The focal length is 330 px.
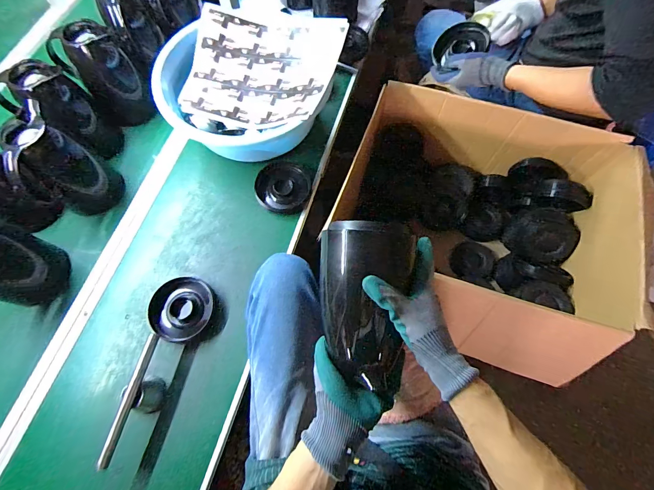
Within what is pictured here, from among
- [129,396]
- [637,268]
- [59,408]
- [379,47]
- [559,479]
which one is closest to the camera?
[559,479]

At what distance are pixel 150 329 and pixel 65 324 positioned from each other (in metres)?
0.16

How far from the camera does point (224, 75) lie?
75.0cm

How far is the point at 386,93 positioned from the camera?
86.2cm

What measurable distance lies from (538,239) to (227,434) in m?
0.91

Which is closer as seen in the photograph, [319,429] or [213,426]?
[319,429]

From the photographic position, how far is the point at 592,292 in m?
0.75

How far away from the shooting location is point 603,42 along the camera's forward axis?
1.944ft

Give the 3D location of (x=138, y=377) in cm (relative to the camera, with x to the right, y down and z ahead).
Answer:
(-31.1, 21.9, 54.7)

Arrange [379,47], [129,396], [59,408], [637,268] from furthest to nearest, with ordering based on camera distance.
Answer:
[379,47]
[637,268]
[59,408]
[129,396]

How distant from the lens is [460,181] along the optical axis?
3.284 feet

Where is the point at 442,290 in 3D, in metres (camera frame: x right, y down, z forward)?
(0.236, 0.093, 0.681)

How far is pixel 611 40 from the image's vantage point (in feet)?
1.92

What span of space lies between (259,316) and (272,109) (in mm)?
449

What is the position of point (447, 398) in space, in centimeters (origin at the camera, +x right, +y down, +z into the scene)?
(13.6, 17.3, 37.6)

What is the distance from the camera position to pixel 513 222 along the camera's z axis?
3.195 ft

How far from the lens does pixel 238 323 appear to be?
63.3 centimetres

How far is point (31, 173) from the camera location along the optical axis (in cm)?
59.1

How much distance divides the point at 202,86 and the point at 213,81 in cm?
2.7

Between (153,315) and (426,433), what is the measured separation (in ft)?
1.67

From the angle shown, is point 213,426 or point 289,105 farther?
point 289,105

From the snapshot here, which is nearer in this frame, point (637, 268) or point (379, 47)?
point (637, 268)

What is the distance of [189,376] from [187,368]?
15 mm
